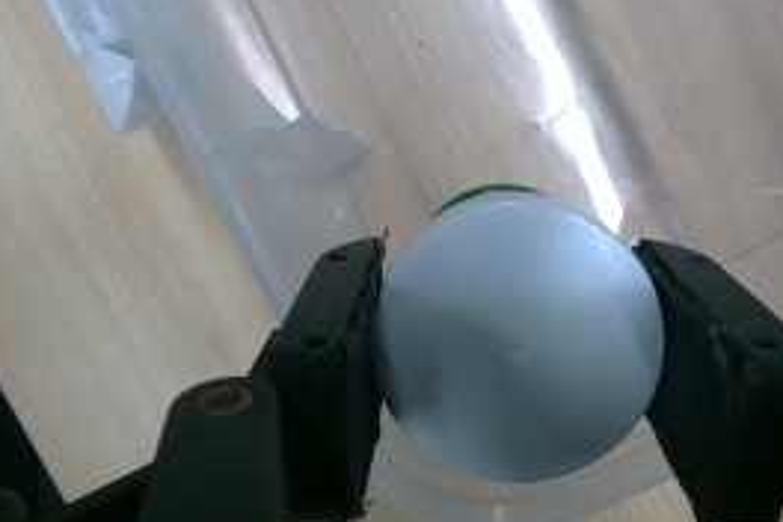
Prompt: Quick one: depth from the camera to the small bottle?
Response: Depth: 84 millimetres.

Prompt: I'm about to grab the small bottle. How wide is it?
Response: Roughly 38 millimetres.

